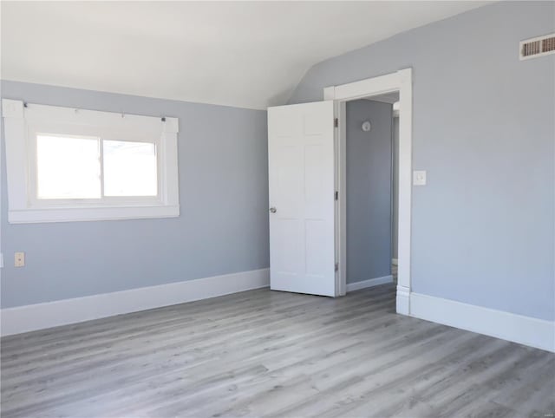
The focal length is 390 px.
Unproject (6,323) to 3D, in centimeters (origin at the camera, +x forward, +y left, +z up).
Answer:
(304, 214, -90)

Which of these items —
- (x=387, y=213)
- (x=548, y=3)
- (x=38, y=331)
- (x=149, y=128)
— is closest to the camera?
(x=548, y=3)

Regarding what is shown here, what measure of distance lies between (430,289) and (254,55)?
8.77 feet

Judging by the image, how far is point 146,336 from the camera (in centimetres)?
301

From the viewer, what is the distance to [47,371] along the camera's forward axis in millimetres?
2428

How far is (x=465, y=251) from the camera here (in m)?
3.06

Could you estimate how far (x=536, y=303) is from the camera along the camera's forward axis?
8.80 feet

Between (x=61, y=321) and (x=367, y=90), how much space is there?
342 cm

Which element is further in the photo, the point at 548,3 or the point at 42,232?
the point at 42,232

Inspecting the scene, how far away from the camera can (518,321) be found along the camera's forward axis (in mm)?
2766

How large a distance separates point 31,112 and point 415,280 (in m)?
3.51

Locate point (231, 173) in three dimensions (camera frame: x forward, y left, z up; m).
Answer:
(4.28, 0.51, 0.39)

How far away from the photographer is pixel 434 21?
3146 mm

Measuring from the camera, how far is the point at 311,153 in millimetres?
4023

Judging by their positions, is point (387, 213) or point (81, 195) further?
point (387, 213)

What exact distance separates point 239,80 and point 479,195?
2.53 metres

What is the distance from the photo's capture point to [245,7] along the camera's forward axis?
9.12 feet

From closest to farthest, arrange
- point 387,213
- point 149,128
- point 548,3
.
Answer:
point 548,3 < point 149,128 < point 387,213

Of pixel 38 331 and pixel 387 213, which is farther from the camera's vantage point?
pixel 387 213

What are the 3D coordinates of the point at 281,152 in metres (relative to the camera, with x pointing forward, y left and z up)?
(4.17, -0.04, 0.61)

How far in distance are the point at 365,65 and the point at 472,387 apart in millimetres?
2828

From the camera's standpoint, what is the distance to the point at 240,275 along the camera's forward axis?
4.36 metres

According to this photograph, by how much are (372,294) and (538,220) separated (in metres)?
1.88
